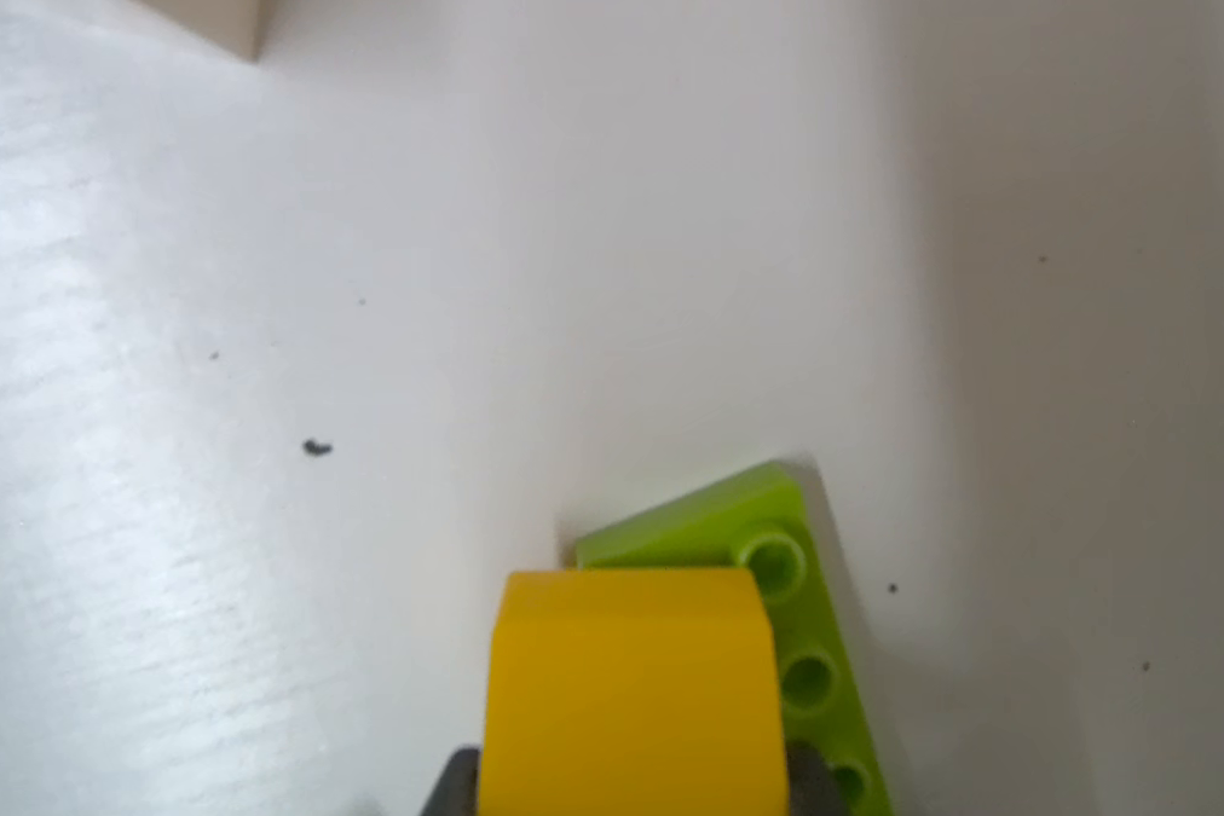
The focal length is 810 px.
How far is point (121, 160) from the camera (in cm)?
9.7
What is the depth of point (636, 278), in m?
0.109
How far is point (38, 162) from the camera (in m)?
0.096
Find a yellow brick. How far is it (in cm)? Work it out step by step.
Pixel: (633, 786)
Edge pixels: (478, 804), (788, 800)
Span in pixels = sqrt((788 - 478)^2 + (804 - 800)^2) = 310 px
Actual span: about 3.1 cm
Distance = focal length * actual span / span in pixels = 810 * 3.1 / 310 = 8.1 cm
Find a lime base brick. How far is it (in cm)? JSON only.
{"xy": [738, 524], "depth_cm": 10.9}
